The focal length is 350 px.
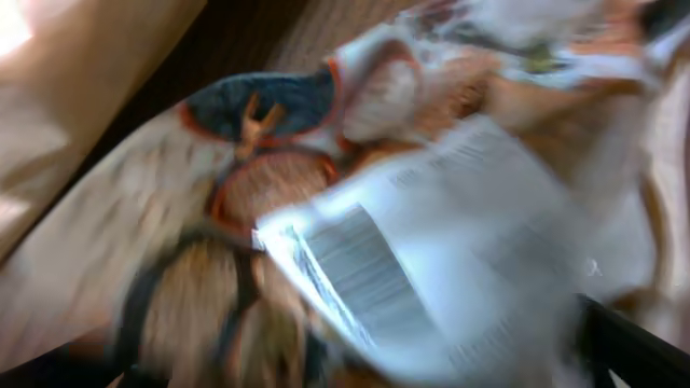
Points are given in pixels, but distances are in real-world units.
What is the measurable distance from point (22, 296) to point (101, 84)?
0.077 meters

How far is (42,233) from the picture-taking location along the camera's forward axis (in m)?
0.094

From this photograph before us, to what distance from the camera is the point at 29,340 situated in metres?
0.100

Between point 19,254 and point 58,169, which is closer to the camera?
point 58,169

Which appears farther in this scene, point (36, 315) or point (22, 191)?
point (36, 315)

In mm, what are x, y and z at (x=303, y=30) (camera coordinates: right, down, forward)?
(-12, -43, 92)

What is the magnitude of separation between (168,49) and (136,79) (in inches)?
0.41

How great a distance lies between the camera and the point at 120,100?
0.067m

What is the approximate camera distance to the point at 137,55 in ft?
0.207

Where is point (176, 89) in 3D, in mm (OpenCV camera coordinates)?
(-45, -27, 91)

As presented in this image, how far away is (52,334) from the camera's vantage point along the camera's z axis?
100 millimetres

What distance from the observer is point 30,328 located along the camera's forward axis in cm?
9.9

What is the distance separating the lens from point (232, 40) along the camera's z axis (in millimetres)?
90

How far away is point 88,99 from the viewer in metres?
0.060

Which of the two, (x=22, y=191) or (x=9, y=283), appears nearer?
(x=22, y=191)

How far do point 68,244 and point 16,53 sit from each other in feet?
0.215

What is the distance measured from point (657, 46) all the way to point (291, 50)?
0.106 meters

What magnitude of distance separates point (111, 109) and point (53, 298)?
67 mm

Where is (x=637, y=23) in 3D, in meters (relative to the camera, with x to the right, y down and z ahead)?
(0.084, -0.050, 0.101)

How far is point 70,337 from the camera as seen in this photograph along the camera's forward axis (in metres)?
0.101
